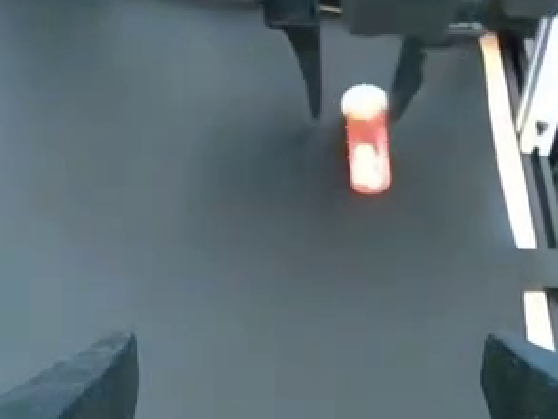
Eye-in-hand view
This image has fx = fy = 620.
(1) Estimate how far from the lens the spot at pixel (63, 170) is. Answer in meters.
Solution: 0.341 m
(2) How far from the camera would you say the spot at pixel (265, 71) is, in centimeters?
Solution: 40.6 cm
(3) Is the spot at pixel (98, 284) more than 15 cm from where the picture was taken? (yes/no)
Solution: yes
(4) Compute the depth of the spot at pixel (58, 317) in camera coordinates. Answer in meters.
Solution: 0.294 m
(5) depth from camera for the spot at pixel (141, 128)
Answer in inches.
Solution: 14.4 in
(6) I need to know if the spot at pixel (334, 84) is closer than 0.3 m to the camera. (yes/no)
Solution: no
